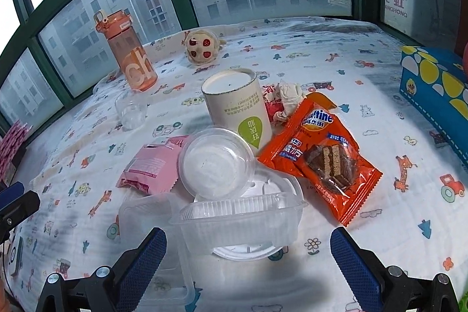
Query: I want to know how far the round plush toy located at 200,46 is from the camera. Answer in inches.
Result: 15in
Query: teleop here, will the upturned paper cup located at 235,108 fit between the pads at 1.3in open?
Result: No
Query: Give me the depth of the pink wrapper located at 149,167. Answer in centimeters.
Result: 19cm
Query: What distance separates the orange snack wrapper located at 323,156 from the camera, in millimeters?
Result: 163mm
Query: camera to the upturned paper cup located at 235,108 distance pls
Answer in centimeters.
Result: 17cm
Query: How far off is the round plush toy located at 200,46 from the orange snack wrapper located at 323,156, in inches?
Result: 15in
